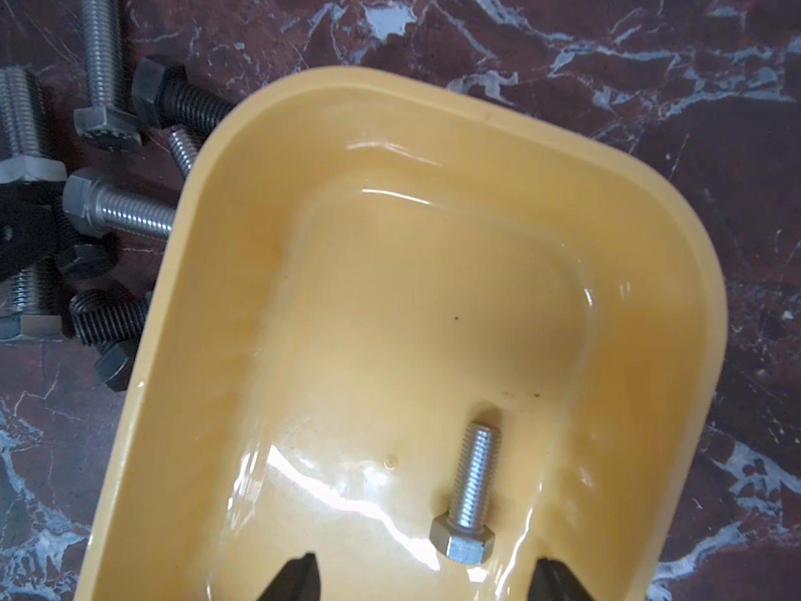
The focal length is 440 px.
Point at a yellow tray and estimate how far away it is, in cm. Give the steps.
Position in the image: (682, 314)
Endpoints: (134, 370), (673, 516)
Apparent span = sqrt((673 - 134)^2 + (516 - 370)^2) = 558 px
Physical span ≈ 16.5 cm
Distance = focal length * physical span / apparent span = 440 * 16.5 / 558 = 13.0 cm
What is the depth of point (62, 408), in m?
0.20
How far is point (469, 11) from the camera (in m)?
0.19
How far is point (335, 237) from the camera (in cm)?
18.8
